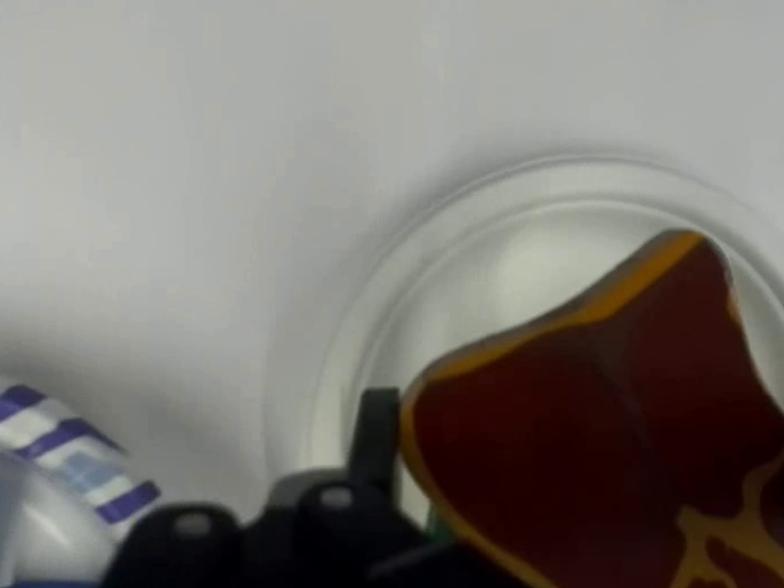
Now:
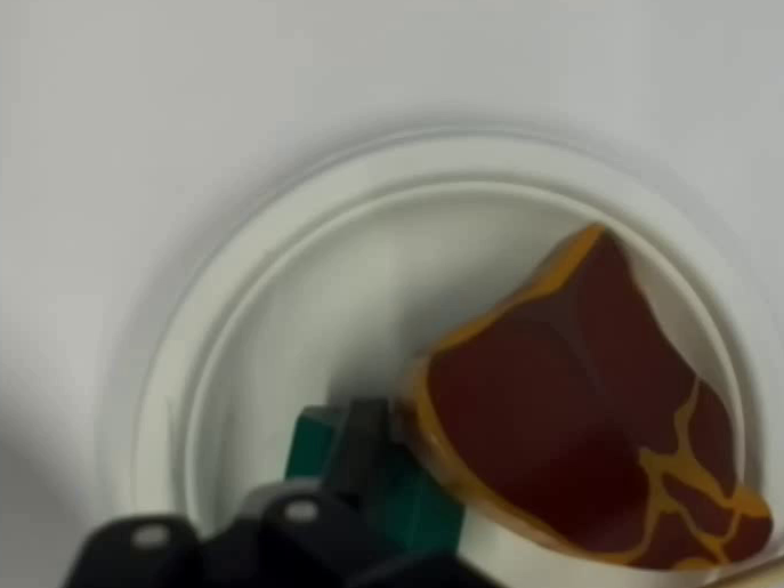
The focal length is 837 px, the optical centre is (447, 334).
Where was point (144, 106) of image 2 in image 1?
[322, 148]
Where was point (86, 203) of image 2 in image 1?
[271, 231]
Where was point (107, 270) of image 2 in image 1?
[288, 287]
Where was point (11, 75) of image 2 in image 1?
[212, 121]
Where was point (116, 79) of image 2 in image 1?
[299, 125]
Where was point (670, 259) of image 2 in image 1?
[760, 281]
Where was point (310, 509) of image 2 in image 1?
on the gripper
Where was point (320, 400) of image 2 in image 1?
hidden
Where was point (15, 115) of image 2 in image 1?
[214, 155]
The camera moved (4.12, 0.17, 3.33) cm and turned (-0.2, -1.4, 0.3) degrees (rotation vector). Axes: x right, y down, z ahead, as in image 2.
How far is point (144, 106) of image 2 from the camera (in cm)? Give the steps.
In image 1: (322, 148)
Lens distortion: small
Corrected for the turn = (322, 148) rotated by (0.2, 1.4, -0.3) degrees = (342, 146)
Parallax in x = 342 - 144 = 198 px
Pixels from centre = 342 - 447 = -105 px
Depth = (focal length × move right - pixels from centre × move ahead) / parallax = (837 × 4.12 - (-105) × 3.33) / 198 = (3448.44 - (-349.65)) / 198 = 3798.09 / 198 = 19.2 cm
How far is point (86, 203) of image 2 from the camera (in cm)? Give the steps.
In image 1: (271, 231)
Lens distortion: small
Corrected for the turn = (271, 231) rotated by (0.2, 1.4, -0.3) degrees = (292, 229)
Parallax in x = 292 - 86 = 206 px
Pixels from centre = 292 - 447 = -155 px
Depth = (focal length × move right - pixels from centre × move ahead) / parallax = (837 × 4.12 - (-155) × 3.33) / 206 = (3448.44 - (-516.15)) / 206 = 3964.59 / 206 = 19.2 cm
